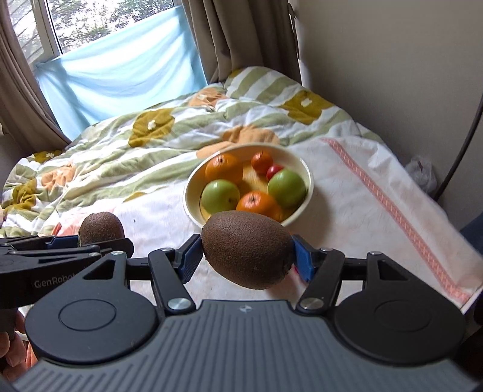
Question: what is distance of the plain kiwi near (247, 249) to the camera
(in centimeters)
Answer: Estimated at 11.3 cm.

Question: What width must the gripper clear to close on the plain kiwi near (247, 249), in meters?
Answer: Somewhere near 0.056 m.

